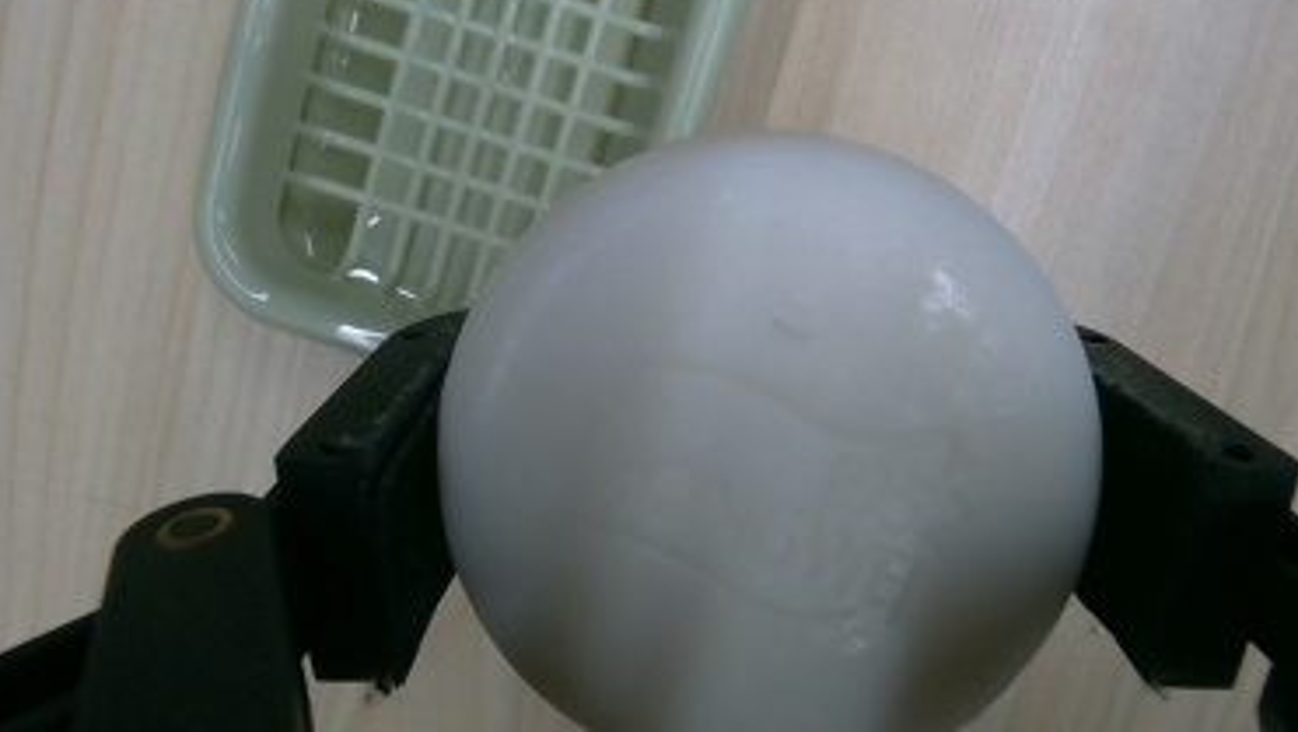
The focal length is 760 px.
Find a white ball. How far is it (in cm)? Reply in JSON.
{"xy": [771, 418], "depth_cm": 6.5}
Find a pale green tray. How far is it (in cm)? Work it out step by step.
Pixel: (481, 36)
Endpoints: (215, 120), (697, 120)
Span in pixels = 697 - 215 = 482 px
True span ≈ 8.8 cm
Depth = focal length × true span / span in pixels = 760 × 8.8 / 482 = 13.9 cm
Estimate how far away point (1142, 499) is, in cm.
7.3
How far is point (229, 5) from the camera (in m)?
0.165
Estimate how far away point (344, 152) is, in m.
0.153
